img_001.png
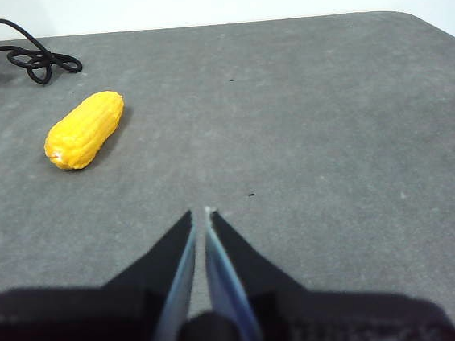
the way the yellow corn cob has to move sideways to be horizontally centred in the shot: right.
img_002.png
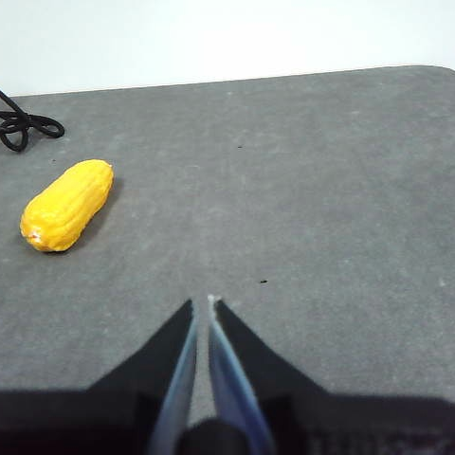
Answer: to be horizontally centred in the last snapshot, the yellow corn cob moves right.
